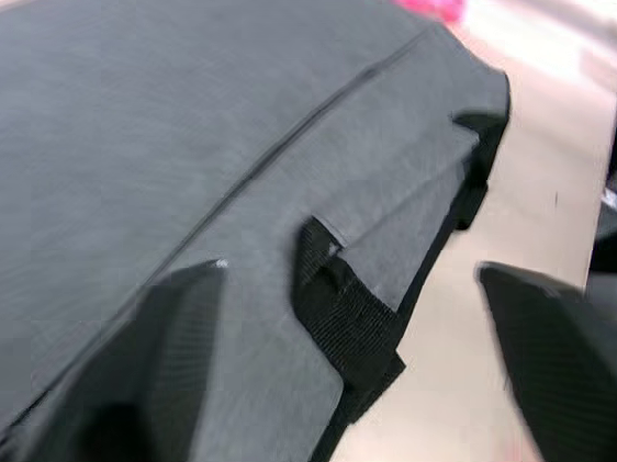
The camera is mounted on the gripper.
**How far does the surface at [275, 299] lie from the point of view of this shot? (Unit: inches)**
~6.8 in.

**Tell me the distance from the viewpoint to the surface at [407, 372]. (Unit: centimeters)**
~17.9 cm.

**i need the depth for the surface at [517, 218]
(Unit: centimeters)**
~25.5 cm.

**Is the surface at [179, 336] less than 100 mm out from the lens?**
Yep.

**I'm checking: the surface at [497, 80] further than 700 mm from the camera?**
Nope.

